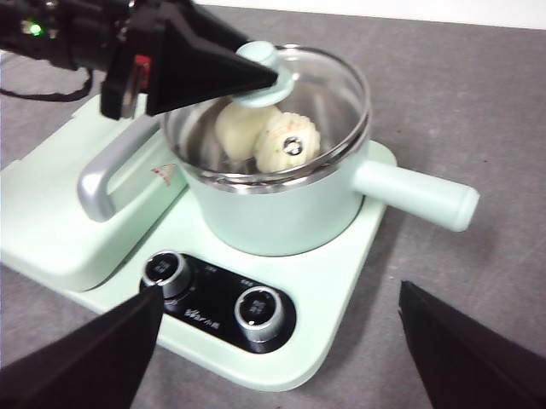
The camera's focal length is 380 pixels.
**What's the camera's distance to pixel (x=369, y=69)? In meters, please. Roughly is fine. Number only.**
0.59

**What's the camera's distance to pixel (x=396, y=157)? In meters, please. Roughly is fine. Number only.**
0.46

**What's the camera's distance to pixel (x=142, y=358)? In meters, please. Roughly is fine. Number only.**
0.11

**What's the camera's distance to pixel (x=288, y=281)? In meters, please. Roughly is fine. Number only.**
0.30

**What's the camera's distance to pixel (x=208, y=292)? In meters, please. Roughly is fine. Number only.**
0.30

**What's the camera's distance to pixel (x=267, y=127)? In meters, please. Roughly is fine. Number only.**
0.32

